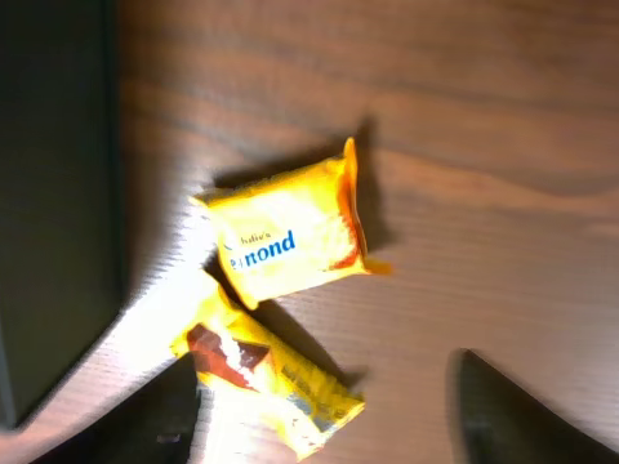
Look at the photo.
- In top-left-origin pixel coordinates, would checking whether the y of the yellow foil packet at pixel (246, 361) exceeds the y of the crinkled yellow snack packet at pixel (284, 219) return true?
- Yes
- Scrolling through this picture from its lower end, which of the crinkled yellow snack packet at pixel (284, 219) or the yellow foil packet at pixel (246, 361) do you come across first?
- The yellow foil packet
